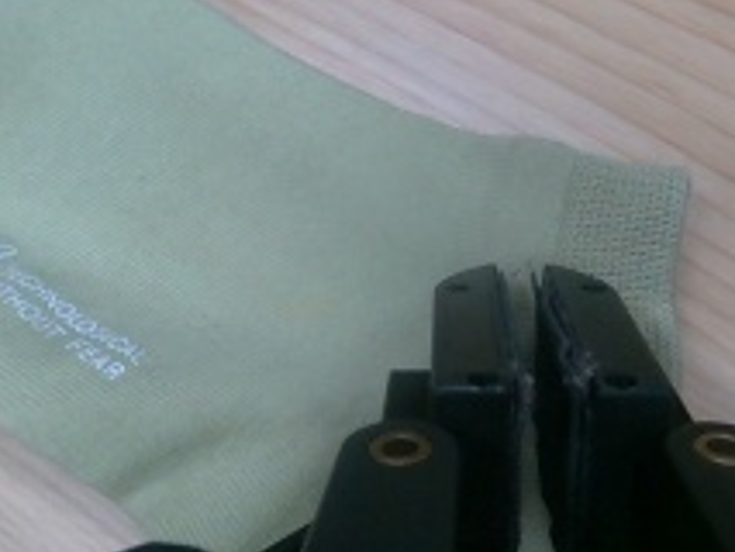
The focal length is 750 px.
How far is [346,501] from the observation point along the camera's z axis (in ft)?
0.211

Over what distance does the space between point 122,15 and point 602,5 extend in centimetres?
8.2

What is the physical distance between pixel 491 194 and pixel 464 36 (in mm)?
44

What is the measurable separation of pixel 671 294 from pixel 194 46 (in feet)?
0.270

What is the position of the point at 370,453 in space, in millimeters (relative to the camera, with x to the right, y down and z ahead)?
(1, 17, 70)

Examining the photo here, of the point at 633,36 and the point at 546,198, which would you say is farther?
the point at 633,36

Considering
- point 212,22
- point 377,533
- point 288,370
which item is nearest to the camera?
point 377,533

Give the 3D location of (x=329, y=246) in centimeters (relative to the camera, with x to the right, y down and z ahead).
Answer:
(-0.5, -0.4, 10.2)

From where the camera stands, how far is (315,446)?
9.2 centimetres

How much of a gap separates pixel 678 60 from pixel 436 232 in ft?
0.200

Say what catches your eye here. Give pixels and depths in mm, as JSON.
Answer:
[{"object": "ribbed cuff", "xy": [622, 215], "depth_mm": 100}, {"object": "sock", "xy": [146, 212], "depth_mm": 106}]

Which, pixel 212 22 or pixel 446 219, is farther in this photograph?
pixel 212 22

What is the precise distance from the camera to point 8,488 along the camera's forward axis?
117 mm

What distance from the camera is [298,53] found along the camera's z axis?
5.36 inches

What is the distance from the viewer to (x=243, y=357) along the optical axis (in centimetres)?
9.7

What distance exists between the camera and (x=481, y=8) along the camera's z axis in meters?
0.135

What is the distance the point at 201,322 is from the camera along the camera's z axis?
0.100 meters

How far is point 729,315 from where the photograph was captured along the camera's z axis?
111 mm
